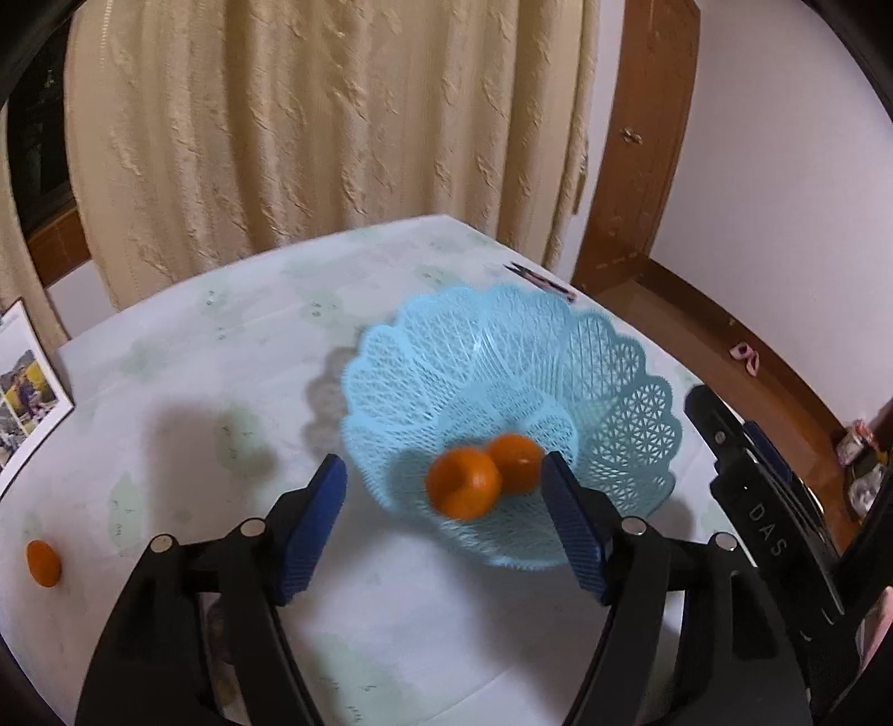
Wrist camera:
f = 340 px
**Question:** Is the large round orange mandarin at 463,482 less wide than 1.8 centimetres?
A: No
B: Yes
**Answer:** A: No

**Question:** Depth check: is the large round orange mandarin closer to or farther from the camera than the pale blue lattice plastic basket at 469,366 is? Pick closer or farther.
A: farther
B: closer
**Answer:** B: closer

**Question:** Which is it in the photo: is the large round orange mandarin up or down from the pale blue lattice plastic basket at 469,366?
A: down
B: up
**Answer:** A: down

